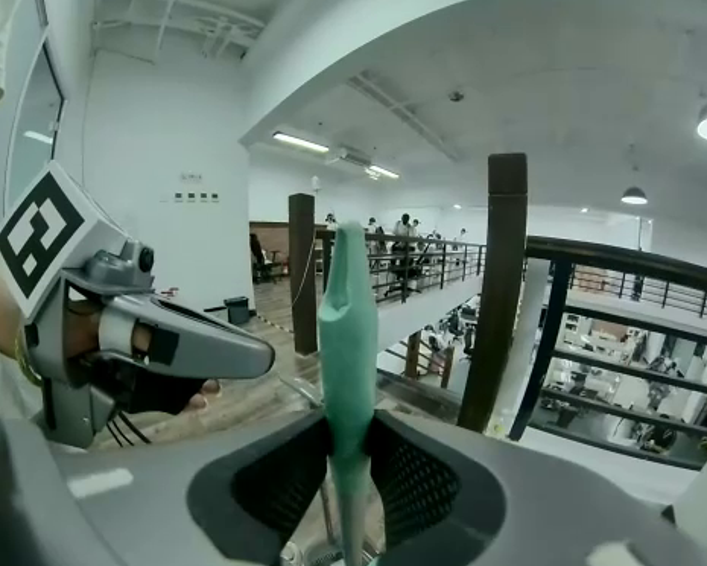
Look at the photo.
<question>Distance from camera to the spot at pixel [306, 93] minus distance to the spot at pixel [152, 431]: what is it? Report lengths in m. No need to be exact.</question>
<answer>0.7 m</answer>
<question>I'm trying to figure out if the spot at pixel [434, 285] or the spot at pixel [358, 308] is closer to the camera. Which?</question>
<answer>the spot at pixel [358, 308]</answer>
<question>i need the depth for the spot at pixel [418, 145]
Report lengths in m. No need to be exact.</question>
<answer>5.0 m</answer>
<question>What is the depth value of the spot at pixel [265, 210]? Report lengths in m. No need to be exact.</question>
<answer>4.9 m</answer>
<question>Would the spot at pixel [142, 291] be more than 0.066 m from the camera in this shot? Write 1 for yes and 0 for no.</question>
<answer>1</answer>
<question>What distance is there between the spot at pixel [418, 145] and the spot at pixel [265, 210]? Report lengths in m. No need to be exact.</question>
<answer>3.9 m</answer>
<question>Estimate, in the real 3D scene, the distance from the spot at pixel [358, 308] to the spot at pixel [306, 93]. Report lengths in m. No need to be exact.</question>
<answer>2.2 m</answer>
<question>How distant is the spot at pixel [152, 431] from the spot at pixel [434, 285]? Report lengths in m. No need to be exact.</question>
<answer>4.2 m</answer>
